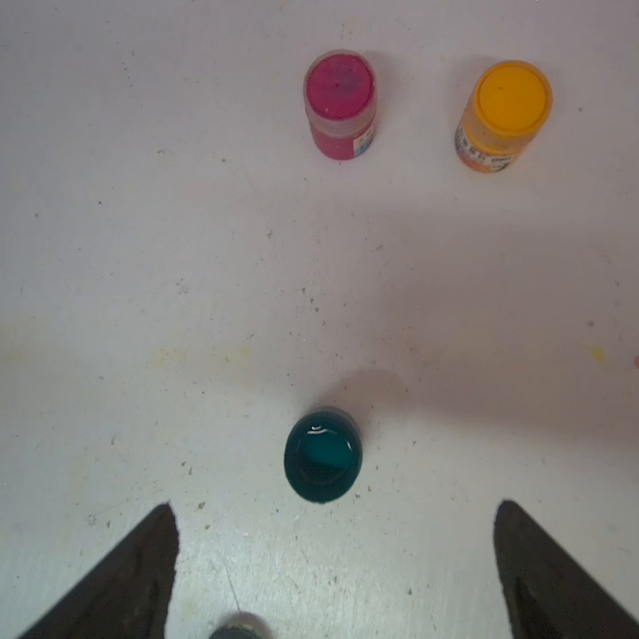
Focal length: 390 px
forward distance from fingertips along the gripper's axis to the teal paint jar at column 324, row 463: 51mm.
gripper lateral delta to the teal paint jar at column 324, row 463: Left: 7mm.
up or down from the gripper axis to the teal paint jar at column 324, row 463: Down.
